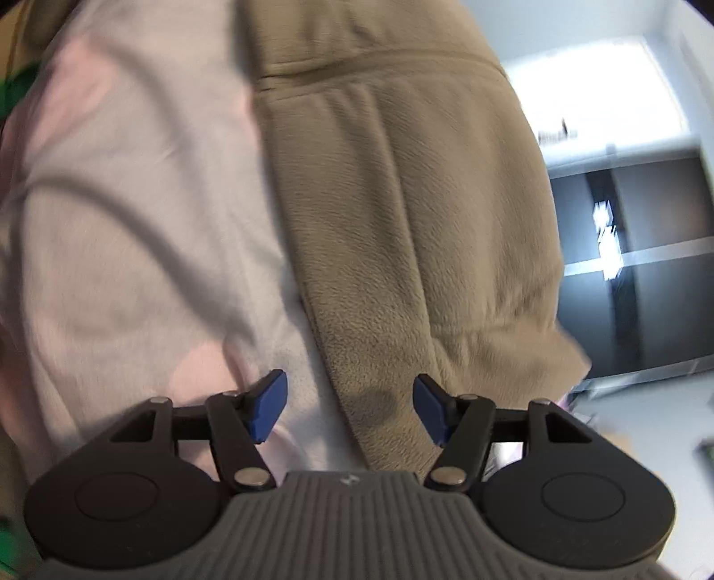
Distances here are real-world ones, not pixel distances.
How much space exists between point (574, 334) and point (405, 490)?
100.96 inches

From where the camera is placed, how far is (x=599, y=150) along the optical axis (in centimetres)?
175.7

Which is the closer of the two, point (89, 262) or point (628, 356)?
point (89, 262)

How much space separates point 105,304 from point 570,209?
8.611 ft

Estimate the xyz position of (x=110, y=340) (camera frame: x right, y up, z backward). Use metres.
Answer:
(-0.086, -0.014, -0.097)

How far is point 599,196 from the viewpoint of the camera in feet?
6.097

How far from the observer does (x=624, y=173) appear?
1.707m

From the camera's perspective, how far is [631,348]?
5.851ft

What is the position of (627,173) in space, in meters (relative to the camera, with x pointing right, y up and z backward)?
(2.015, 0.930, -1.697)

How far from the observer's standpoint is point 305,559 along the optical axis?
1.46 inches

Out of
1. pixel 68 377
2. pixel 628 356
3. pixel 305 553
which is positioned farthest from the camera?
pixel 628 356

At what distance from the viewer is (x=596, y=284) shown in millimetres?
1935

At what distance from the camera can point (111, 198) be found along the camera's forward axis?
3.93 inches

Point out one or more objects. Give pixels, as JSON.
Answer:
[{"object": "pale pink cloth", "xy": [134, 201]}]

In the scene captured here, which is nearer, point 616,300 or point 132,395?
point 132,395

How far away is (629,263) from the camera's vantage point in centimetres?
177.2

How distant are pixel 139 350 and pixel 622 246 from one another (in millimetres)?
2655

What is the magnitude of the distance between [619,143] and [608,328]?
1366 mm
